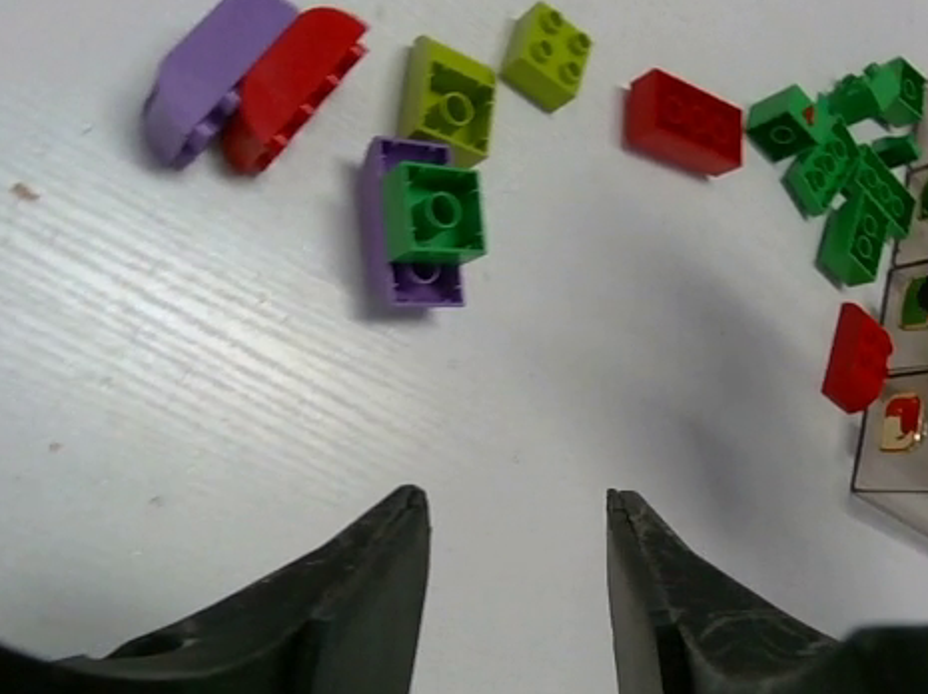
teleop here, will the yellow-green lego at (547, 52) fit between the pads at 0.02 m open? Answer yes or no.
no
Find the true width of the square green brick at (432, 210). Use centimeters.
The width of the square green brick at (432, 210) is 3.6 cm.
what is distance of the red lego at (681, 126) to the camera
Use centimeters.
The range from the camera to the red lego at (681, 126) is 38.3 cm.
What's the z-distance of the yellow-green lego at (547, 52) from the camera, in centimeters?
The yellow-green lego at (547, 52) appears at a camera distance of 34.1 cm.
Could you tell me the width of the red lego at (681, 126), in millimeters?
The physical width of the red lego at (681, 126) comes out to 38 mm.
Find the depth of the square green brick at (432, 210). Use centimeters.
From where the picture was taken, the square green brick at (432, 210) is about 28.8 cm away.
